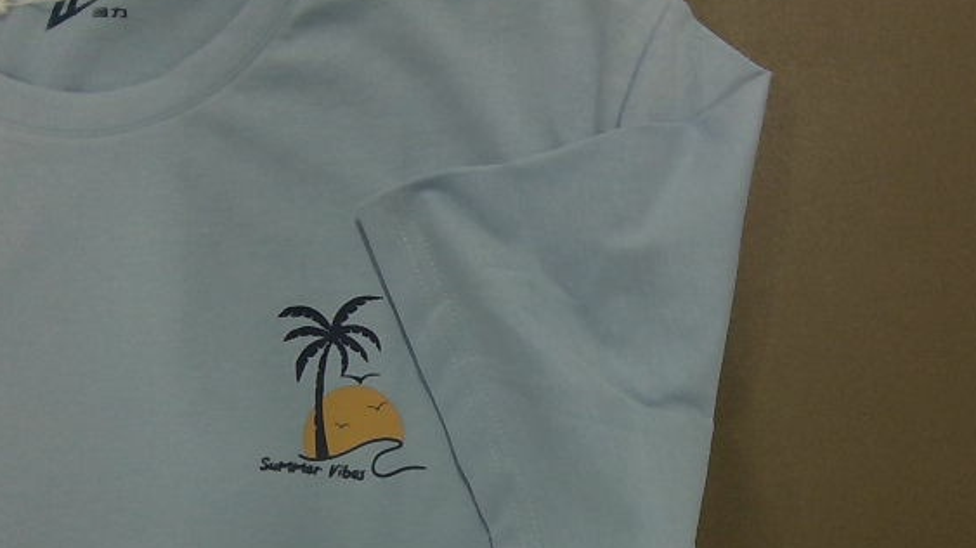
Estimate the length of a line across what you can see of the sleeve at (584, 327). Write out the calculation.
True size ~ 12.0 cm
Opposite edges: (397, 314), (723, 337)
Size in the image = sqrt((723 - 397)**2 + (337 - 314)**2) = 327 px
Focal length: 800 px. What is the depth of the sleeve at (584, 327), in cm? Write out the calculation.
Distance = focal length * true size / size in the image = 800 * 12.0 / 327 = 29.4 cm
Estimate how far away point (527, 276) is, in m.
0.299
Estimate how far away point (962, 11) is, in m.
0.302
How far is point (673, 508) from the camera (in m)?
0.273
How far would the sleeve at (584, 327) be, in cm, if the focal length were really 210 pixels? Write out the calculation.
Distance = focal length * true size / size in the image = 210 * 12.0 / 327 = 7.7 cm
